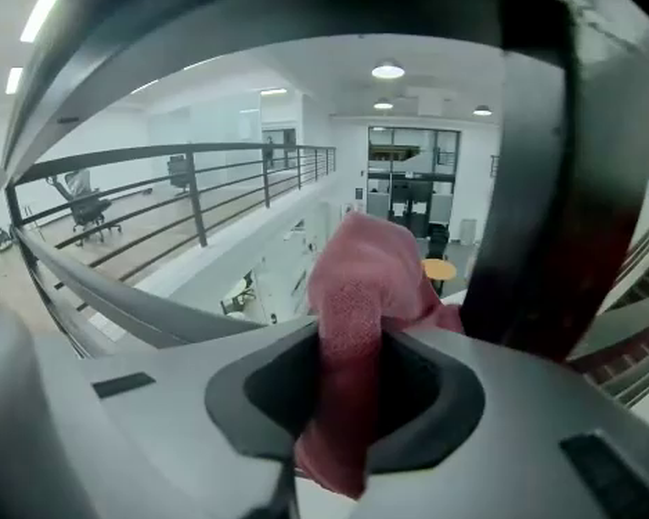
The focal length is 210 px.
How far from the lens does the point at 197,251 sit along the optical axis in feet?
6.000

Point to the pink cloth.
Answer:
[359, 281]

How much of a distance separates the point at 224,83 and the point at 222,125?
115.1 centimetres

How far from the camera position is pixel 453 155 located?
657.5 cm

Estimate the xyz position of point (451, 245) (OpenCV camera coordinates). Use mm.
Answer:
(5326, -425, 7852)

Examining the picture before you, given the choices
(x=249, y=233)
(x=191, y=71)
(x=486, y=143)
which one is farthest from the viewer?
(x=486, y=143)

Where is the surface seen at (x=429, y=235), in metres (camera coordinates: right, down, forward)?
(4.569, -0.916, 8.382)

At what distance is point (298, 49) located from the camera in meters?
2.572

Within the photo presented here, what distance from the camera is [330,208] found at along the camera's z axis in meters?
8.467

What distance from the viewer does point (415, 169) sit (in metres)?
7.236

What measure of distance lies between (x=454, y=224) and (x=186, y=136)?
1028.0cm

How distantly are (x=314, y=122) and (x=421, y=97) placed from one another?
3.169 metres

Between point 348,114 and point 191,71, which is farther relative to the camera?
point 348,114

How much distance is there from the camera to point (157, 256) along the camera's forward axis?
4.705ft

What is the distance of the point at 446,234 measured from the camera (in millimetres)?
7852

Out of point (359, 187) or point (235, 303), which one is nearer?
point (235, 303)

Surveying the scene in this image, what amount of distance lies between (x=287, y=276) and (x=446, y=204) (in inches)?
284.62

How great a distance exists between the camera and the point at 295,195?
3.714 m
